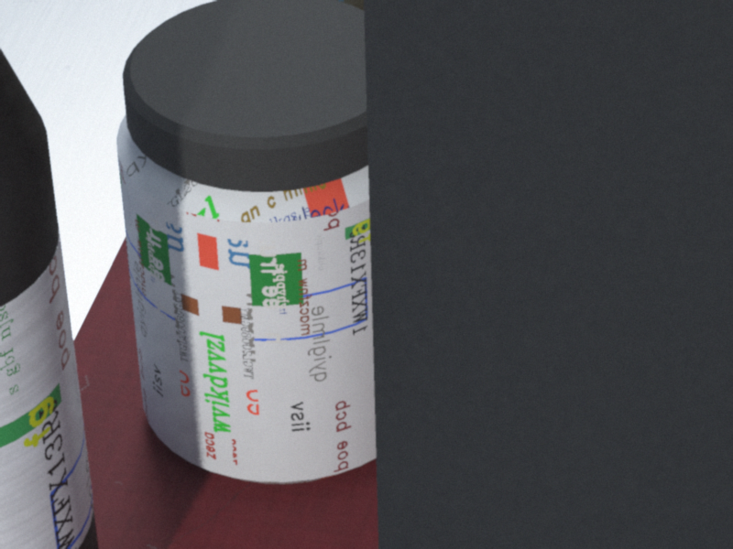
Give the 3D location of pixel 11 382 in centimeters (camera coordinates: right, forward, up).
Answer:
(-7.2, 47.8, -2.2)

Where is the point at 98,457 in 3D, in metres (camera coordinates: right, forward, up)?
(-0.068, 0.605, -0.047)

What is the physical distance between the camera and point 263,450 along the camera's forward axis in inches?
22.87

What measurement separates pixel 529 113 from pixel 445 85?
0.095 ft

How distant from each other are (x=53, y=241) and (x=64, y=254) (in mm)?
200

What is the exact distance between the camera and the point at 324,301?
1.823 feet

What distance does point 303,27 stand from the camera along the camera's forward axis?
0.569 metres

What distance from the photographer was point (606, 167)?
0.954ft

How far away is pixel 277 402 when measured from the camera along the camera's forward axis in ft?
1.874

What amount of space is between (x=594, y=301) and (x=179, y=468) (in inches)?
12.16

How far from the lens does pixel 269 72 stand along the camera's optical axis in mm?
553

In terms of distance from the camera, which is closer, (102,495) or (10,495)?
(10,495)

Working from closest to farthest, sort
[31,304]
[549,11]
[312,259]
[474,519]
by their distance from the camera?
1. [549,11]
2. [474,519]
3. [31,304]
4. [312,259]

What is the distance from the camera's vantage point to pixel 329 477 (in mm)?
596

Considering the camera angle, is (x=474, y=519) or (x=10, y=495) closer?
(x=474, y=519)

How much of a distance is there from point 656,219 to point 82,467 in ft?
0.848

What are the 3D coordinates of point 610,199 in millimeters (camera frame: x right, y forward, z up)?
(30, 292, 9)

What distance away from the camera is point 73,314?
655mm

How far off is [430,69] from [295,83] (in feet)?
0.692

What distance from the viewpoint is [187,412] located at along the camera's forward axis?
58.3 centimetres

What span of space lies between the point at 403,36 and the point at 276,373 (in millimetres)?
228

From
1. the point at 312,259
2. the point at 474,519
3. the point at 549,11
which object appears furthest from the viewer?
the point at 312,259
